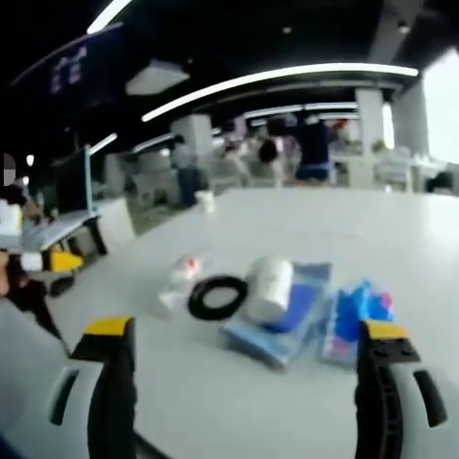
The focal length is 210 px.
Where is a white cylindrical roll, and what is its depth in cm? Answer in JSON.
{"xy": [270, 277], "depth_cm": 27.9}
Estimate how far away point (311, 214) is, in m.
0.695
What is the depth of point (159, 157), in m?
5.382
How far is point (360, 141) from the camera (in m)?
4.367
